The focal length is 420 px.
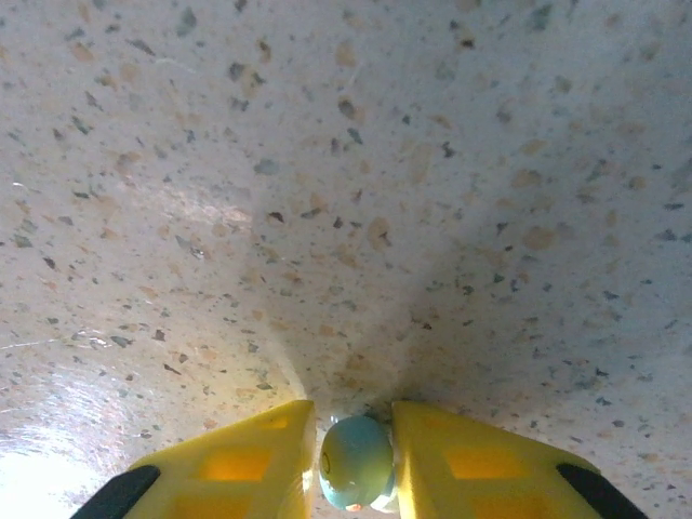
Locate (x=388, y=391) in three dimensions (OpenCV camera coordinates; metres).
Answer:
(0.008, 0.026, 0.087)

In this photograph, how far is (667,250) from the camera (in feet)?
0.20

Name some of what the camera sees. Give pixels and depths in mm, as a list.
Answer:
- teal earbud [356,463]: 82 mm

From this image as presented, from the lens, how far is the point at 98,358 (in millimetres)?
94

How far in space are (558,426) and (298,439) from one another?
53 mm

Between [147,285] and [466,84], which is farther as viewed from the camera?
[147,285]

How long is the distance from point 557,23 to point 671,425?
79 millimetres

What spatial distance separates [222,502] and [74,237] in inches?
2.05

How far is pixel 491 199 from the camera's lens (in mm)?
61

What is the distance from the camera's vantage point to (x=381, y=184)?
62 millimetres

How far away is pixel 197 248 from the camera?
0.238 ft

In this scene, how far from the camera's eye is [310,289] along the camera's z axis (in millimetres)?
74

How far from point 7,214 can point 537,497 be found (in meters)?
0.10

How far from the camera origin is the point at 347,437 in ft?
0.28

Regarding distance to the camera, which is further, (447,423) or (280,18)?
(447,423)

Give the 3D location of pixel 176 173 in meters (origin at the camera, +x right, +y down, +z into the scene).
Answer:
(-0.026, -0.014, 0.065)

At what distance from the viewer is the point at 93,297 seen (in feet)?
0.27
